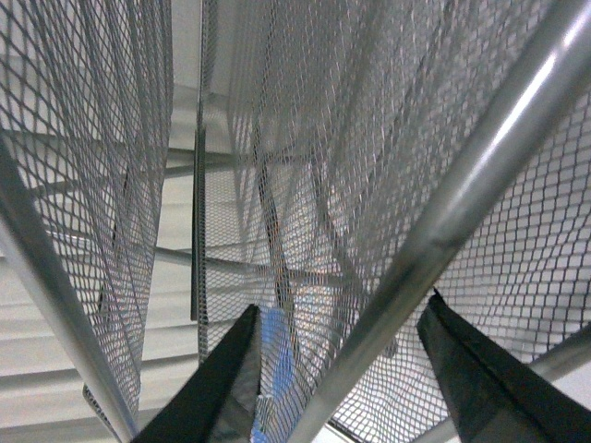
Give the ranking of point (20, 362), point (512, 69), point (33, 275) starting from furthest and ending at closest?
point (20, 362) → point (33, 275) → point (512, 69)

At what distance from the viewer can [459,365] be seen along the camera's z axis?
8.3 centimetres

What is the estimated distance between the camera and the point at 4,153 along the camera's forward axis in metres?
0.064

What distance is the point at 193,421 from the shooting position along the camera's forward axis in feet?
0.203

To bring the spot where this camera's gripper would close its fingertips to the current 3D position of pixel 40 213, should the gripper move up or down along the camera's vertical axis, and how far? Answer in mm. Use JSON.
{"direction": "up", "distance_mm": 25}

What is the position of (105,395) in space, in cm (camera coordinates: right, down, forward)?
(-5.6, 5.0, 10.7)

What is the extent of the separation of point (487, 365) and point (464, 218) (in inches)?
1.30

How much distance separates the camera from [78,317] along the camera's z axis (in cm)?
8.6

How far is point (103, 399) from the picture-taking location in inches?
4.24

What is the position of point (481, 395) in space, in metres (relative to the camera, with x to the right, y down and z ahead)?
(0.039, 0.036, 0.077)

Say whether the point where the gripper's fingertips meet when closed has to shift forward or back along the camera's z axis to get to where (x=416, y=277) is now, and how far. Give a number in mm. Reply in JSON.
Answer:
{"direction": "back", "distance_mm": 26}

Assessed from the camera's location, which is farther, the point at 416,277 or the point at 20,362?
the point at 20,362

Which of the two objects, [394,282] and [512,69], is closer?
[512,69]

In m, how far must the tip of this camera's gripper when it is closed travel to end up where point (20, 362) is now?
0.696

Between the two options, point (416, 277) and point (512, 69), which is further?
point (416, 277)

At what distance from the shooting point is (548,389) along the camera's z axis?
0.065 metres

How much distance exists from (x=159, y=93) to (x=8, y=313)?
1.567 ft

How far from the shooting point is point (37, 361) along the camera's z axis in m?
0.598

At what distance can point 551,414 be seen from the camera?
60mm

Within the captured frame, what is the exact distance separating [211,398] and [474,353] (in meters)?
0.054

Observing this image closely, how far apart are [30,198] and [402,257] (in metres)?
0.073

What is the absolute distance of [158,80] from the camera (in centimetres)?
22.1

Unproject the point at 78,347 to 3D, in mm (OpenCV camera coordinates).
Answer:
(-54, 30, 90)

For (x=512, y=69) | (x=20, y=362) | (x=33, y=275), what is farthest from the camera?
(x=20, y=362)

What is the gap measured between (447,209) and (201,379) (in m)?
0.055

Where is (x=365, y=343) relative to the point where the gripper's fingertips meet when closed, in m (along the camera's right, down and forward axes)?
(0.009, 0.006, -0.013)

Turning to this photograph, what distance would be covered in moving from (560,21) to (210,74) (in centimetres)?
35.2
